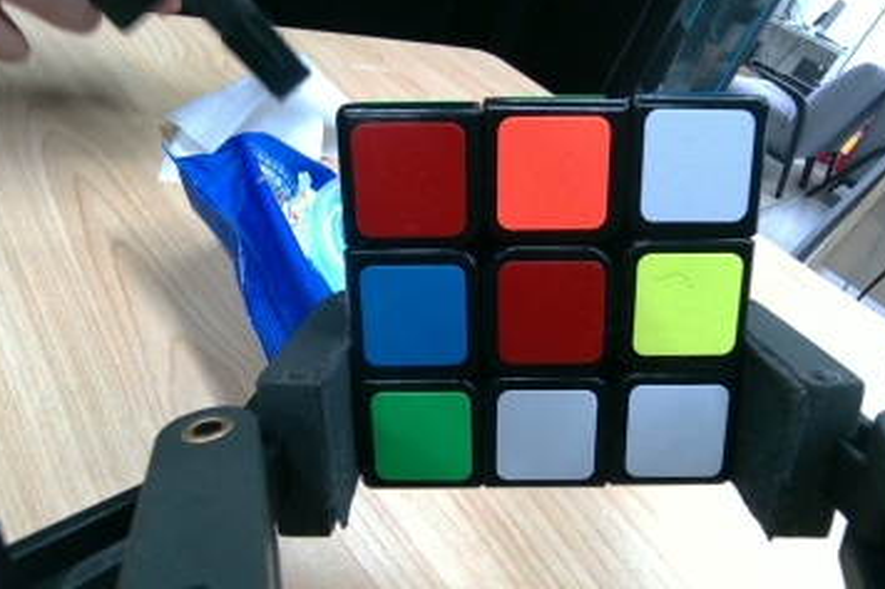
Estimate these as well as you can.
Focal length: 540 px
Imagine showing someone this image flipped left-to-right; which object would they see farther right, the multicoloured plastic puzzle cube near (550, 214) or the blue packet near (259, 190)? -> The blue packet.
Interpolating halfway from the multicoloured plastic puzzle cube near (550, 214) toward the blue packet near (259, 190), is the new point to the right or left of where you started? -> Left.
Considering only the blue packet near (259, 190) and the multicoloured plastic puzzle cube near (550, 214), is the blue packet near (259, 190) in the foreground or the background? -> The background.
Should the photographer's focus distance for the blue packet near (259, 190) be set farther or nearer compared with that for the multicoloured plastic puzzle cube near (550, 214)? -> Farther.
